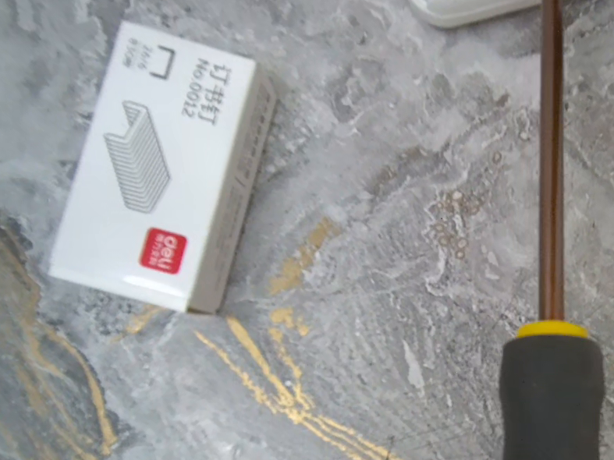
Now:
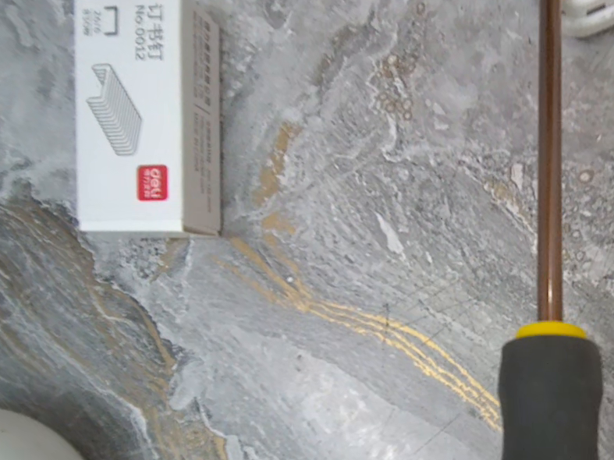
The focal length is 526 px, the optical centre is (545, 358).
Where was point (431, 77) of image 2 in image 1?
[491, 225]
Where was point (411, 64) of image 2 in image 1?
[475, 206]
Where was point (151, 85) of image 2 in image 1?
[193, 146]
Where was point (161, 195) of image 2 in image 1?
[170, 267]
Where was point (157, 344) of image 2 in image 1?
[99, 414]
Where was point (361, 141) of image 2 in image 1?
[405, 264]
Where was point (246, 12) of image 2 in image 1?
[312, 94]
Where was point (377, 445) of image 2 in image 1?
out of view
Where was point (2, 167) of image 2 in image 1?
out of view
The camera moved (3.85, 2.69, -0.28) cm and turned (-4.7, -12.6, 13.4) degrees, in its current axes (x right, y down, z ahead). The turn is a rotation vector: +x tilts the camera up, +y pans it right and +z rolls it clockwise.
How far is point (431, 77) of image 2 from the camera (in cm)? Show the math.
Match in image 1: (491, 225)
Lens distortion: small, but non-square pixels can throw off triangulation
Estimated depth ≈ 14.2 cm
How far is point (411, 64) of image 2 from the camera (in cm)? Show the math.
Match in image 1: (475, 206)
Lens distortion: small, but non-square pixels can throw off triangulation
Estimated depth ≈ 14.2 cm
